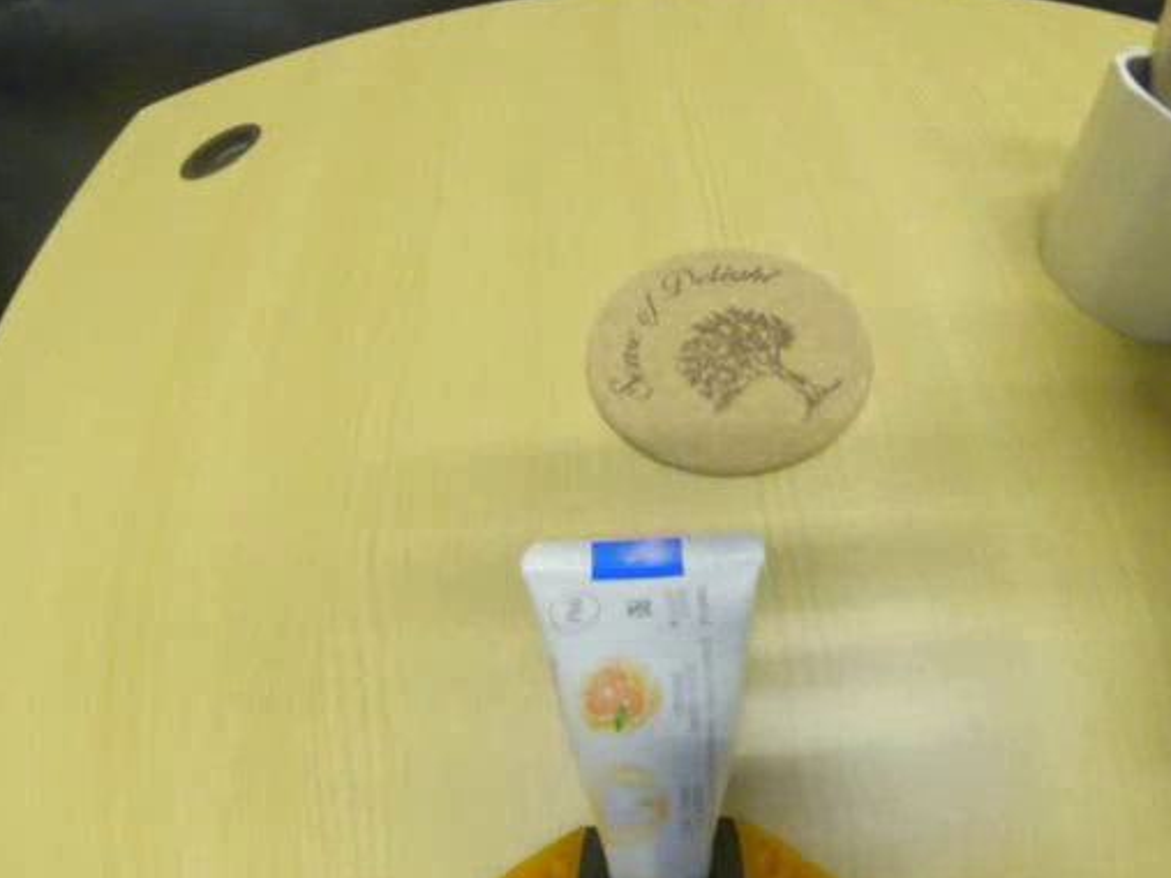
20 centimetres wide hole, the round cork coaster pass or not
Yes
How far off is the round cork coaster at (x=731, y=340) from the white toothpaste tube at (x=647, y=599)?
13.4 centimetres
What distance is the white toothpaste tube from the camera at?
11.0 centimetres
